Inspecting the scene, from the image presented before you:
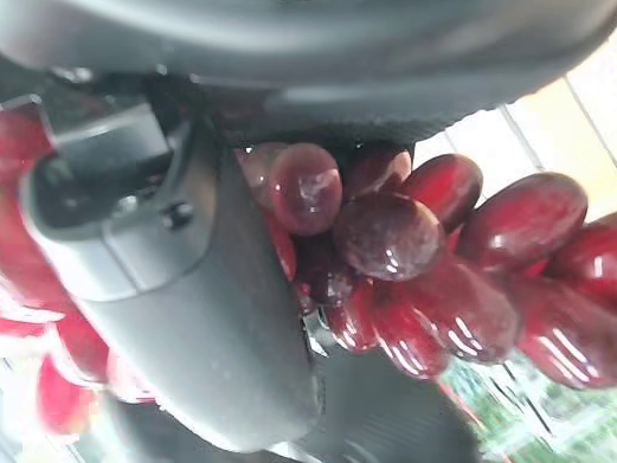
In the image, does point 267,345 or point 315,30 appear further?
point 267,345

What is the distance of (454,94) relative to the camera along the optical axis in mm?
64

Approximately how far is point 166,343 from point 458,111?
0.07m

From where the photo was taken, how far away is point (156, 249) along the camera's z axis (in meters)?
0.05

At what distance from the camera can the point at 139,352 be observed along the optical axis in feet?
0.20

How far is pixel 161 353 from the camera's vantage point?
0.06 metres

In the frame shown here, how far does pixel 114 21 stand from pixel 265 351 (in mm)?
59

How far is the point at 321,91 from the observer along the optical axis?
62mm

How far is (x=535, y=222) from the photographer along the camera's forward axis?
0.329 feet

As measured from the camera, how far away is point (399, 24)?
0.05 m

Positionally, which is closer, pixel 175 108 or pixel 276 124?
pixel 175 108

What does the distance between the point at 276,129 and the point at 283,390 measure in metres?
0.06

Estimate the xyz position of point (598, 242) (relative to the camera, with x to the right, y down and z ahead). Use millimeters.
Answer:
(78, 3, 101)

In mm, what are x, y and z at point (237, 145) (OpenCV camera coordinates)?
(-18, -21, 90)

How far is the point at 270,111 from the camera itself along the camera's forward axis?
7.1cm

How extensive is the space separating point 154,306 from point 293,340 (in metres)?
0.04

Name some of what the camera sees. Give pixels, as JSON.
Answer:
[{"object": "grapes", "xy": [466, 268]}]
